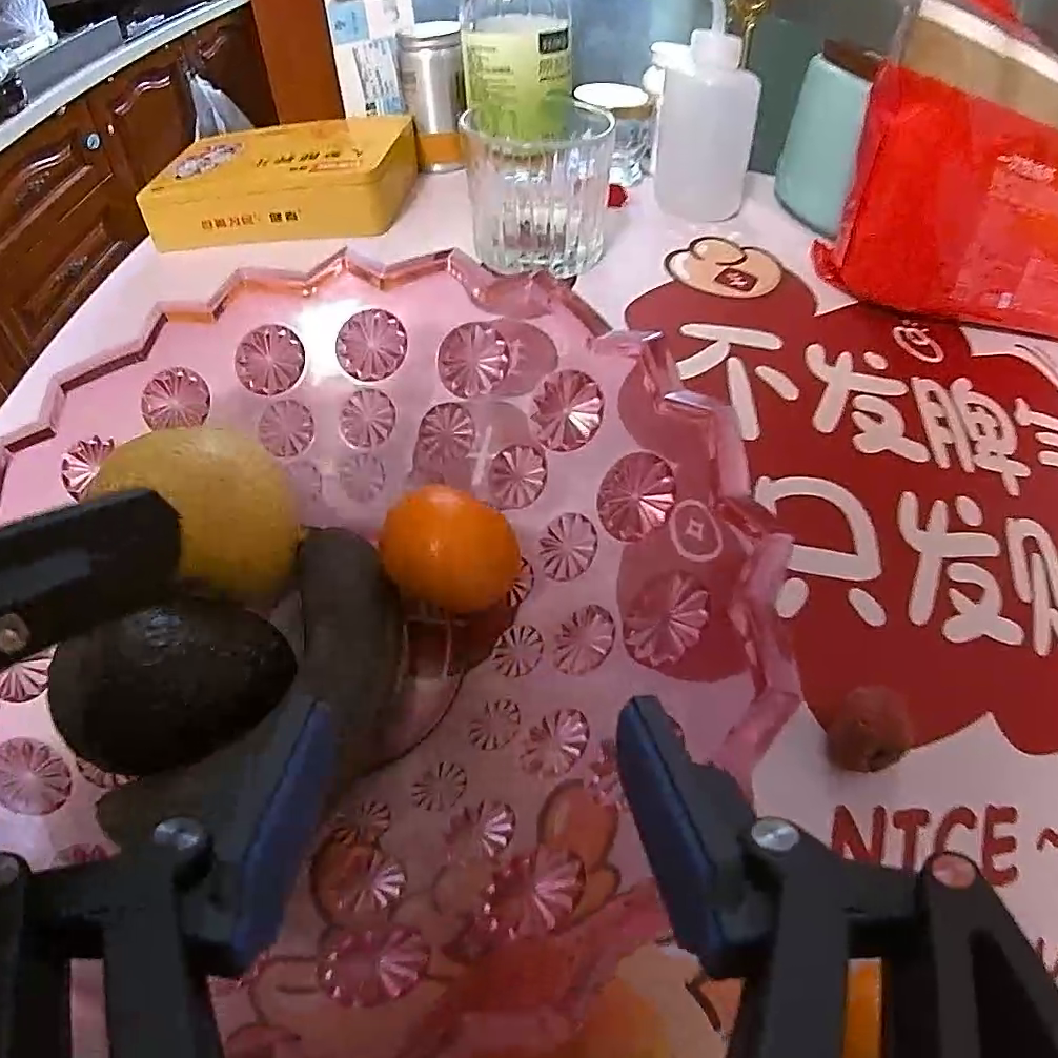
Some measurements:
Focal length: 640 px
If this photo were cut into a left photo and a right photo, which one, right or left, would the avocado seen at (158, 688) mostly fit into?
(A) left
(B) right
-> (A)
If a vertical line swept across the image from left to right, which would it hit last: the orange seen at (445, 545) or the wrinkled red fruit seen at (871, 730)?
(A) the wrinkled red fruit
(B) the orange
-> (A)
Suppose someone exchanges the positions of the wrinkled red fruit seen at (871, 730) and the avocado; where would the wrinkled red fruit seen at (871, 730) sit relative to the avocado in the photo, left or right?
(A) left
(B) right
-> (A)
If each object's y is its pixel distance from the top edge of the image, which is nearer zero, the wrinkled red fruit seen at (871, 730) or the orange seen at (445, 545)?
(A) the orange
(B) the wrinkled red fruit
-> (A)
